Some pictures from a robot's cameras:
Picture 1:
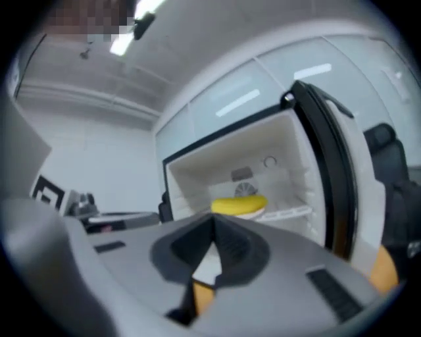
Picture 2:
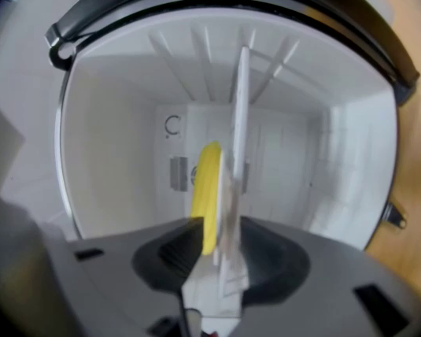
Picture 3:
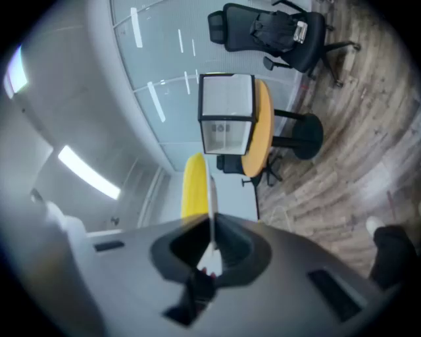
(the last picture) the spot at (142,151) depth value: 218.3 cm.
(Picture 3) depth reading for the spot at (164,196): 256.4 cm.
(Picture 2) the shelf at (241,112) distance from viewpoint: 10.5 cm.
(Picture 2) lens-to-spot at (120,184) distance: 17.6 cm.
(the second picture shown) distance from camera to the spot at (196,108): 24.9 cm.
